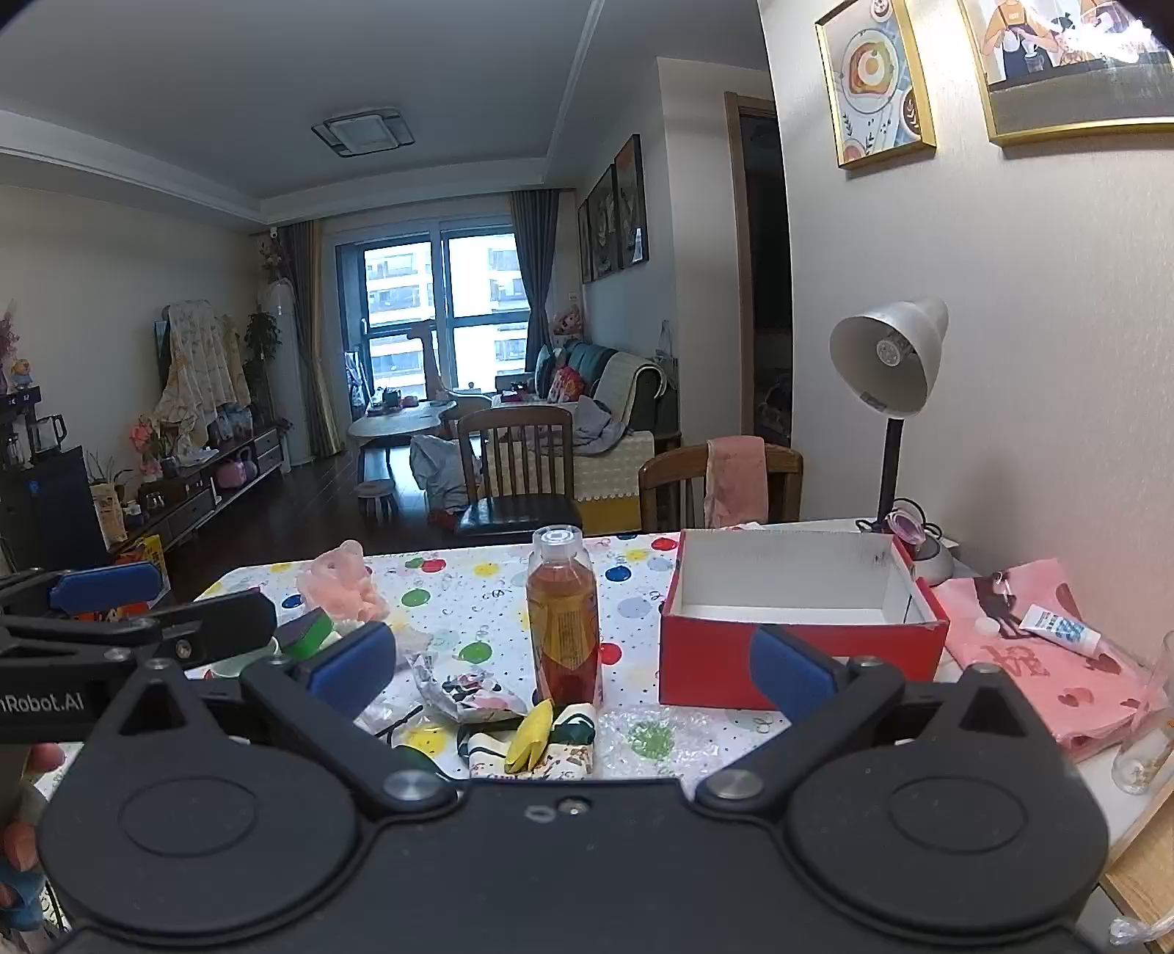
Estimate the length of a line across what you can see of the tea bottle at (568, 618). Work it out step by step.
Real span ≈ 6.4 cm
Edges: (528, 621), (598, 616)
Span in the image = √((598 − 528)² + (621 − 616)²) = 70 px
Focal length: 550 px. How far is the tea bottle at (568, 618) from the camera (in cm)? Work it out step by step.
Depth = focal length × real span ÷ span in the image = 550 × 6.4 ÷ 70 = 50.3 cm
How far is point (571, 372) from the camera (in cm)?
368.2
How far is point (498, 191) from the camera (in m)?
4.092
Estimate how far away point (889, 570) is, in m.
0.601
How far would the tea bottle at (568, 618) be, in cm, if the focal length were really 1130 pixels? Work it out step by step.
Depth = focal length × real span ÷ span in the image = 1130 × 6.4 ÷ 70 = 103.3 cm
